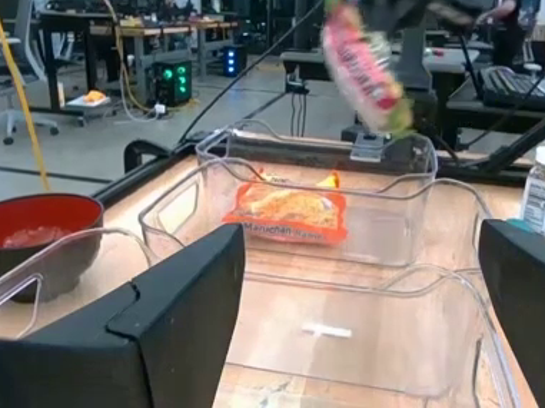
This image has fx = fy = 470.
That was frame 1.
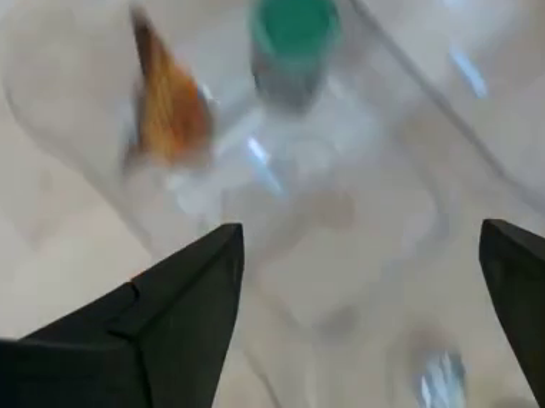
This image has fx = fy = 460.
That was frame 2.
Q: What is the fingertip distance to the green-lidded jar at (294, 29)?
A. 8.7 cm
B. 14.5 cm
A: B.
